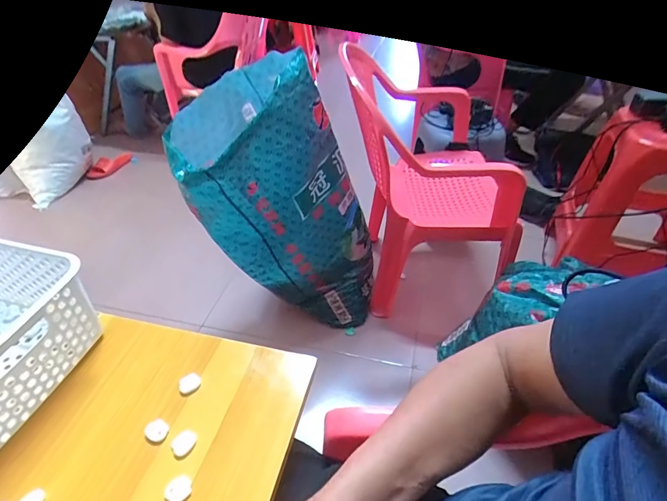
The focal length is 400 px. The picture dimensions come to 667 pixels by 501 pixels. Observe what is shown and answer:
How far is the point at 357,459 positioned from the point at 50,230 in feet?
6.00

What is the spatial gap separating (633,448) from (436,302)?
115.6cm

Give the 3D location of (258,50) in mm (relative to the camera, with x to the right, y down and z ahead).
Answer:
(-317, -846, 1676)

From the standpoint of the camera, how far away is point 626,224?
1.26 meters

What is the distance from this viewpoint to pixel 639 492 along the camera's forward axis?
0.605 ft

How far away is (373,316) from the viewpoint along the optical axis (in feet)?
3.66

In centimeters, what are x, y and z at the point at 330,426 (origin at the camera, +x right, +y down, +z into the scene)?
(-0.3, 18.8, 42.3)

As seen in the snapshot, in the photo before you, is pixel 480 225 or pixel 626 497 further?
pixel 480 225

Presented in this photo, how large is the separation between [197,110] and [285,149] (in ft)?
0.76

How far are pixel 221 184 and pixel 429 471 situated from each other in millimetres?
605

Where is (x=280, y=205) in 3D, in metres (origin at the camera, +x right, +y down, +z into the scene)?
(-0.115, -0.098, 0.861)

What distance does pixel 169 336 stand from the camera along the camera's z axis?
1.587 feet

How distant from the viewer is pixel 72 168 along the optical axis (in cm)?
167.7

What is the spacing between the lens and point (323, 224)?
0.95m

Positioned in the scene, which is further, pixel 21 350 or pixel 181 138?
pixel 181 138

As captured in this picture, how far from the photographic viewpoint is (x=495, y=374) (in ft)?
1.17

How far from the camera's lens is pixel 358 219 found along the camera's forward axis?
1045 mm

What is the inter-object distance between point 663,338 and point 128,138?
90.57 inches

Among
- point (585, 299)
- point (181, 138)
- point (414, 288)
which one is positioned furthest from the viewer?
point (414, 288)

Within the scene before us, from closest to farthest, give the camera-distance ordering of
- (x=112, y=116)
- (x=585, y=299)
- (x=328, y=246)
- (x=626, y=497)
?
(x=626, y=497), (x=585, y=299), (x=328, y=246), (x=112, y=116)

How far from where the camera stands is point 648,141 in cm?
100.9

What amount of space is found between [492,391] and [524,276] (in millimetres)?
527
